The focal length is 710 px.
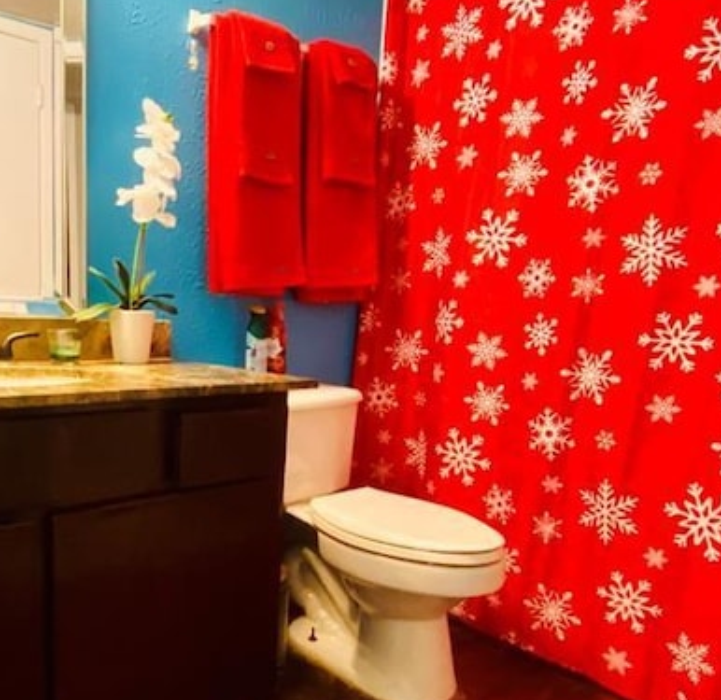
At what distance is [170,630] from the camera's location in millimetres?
1258

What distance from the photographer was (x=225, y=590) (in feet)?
4.38

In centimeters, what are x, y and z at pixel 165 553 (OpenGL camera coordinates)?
(-35, -37, -124)

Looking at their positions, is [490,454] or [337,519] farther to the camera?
[490,454]

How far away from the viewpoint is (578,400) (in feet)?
5.63

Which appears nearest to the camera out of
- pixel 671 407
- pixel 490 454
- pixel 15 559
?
pixel 15 559

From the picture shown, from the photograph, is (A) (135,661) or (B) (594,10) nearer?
(A) (135,661)

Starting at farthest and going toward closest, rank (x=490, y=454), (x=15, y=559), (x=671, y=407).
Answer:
1. (x=490, y=454)
2. (x=671, y=407)
3. (x=15, y=559)

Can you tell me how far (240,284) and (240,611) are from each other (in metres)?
0.82

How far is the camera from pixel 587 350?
1705 mm

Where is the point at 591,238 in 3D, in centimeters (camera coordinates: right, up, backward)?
(55, 26, -170)

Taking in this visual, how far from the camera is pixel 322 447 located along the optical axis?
1.82m

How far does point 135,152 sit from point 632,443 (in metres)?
1.35

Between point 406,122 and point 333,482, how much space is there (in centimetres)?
108

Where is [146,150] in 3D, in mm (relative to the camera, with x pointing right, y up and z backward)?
(-484, 446, -1639)

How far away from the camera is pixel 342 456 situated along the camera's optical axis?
188 centimetres

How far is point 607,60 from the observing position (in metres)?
1.68

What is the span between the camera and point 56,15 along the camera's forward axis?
5.29 feet

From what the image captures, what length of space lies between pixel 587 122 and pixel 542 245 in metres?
0.30

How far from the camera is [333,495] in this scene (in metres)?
1.79

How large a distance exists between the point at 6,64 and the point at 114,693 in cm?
130

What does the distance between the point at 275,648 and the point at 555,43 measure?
5.08ft

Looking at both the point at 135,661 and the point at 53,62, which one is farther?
the point at 53,62
